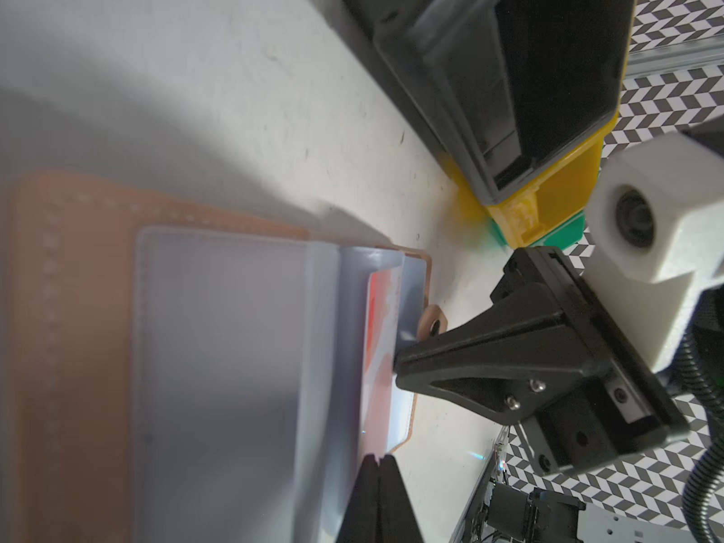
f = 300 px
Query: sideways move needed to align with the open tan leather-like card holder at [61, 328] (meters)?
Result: left by 0.048 m
